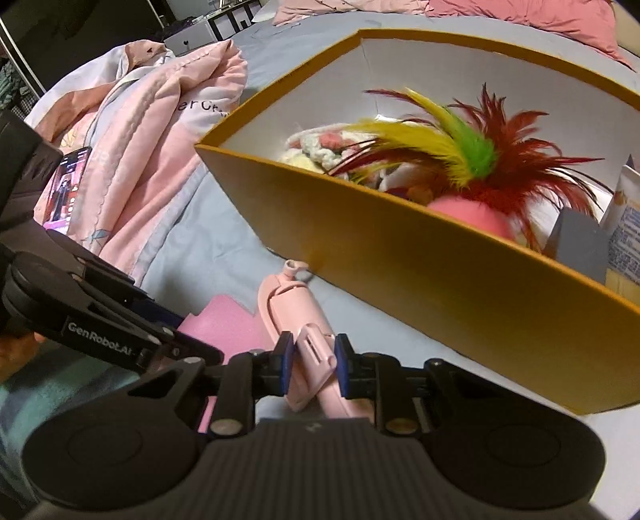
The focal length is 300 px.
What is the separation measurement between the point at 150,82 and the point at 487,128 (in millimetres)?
409

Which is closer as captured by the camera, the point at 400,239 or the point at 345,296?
the point at 400,239

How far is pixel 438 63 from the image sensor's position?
207 millimetres

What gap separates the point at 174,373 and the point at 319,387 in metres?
0.071

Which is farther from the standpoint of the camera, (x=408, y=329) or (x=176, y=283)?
(x=176, y=283)

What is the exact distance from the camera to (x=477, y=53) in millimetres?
175

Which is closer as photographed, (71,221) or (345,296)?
(345,296)

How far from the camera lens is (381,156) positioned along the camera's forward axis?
0.493ft

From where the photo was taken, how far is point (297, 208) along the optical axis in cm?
15.6

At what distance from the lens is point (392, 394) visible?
68 mm

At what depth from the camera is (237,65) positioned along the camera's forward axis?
40.5 cm

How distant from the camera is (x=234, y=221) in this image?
0.985ft

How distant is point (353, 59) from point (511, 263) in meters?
0.268

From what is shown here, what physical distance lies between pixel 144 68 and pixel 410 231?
0.537m

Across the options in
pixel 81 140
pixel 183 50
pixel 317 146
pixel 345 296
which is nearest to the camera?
pixel 317 146

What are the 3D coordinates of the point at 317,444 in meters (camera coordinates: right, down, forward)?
(0.000, 0.033, 0.051)

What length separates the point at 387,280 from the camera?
15.7 cm

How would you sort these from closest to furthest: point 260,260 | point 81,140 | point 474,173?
point 474,173
point 260,260
point 81,140

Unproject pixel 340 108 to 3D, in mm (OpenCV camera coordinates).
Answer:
(22, -162, 266)

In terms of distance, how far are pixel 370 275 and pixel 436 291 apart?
0.145 feet

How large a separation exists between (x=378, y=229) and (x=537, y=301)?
0.070 metres

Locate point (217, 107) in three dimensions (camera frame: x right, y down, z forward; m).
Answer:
(-0.152, -0.250, 0.388)

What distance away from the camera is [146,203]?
335 millimetres
